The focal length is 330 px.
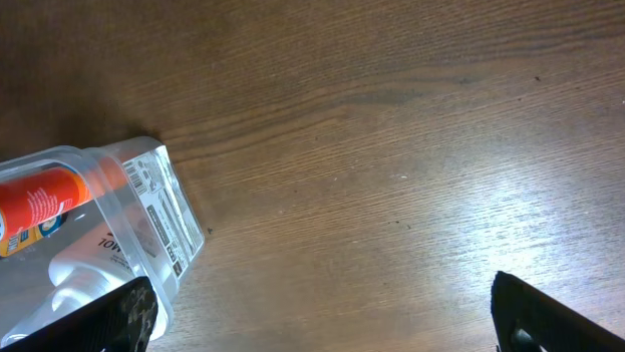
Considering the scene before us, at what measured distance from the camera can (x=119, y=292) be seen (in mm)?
78

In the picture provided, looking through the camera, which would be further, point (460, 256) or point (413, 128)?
point (460, 256)

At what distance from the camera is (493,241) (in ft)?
0.927

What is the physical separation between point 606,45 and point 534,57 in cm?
4.8

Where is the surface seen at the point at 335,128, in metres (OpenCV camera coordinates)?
(0.018, -0.038, 0.260)

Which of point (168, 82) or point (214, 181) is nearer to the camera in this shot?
point (168, 82)

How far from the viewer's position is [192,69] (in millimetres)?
252

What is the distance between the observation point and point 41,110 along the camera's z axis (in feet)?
0.885

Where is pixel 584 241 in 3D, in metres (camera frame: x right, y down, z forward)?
(0.234, 0.056, 0.278)

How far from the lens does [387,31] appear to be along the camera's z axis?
0.775 feet

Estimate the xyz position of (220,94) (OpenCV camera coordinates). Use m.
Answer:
(-0.073, -0.064, 0.257)

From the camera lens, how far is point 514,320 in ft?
0.252

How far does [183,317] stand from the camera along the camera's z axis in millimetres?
329

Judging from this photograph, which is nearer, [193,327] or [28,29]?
[28,29]

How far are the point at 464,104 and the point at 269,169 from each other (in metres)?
0.163

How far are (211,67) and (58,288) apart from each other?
6.95 inches

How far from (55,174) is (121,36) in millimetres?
122

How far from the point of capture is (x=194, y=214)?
0.289 m

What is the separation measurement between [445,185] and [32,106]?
35.1 centimetres

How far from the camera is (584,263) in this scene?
0.284 m

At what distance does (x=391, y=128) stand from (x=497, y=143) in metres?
0.084
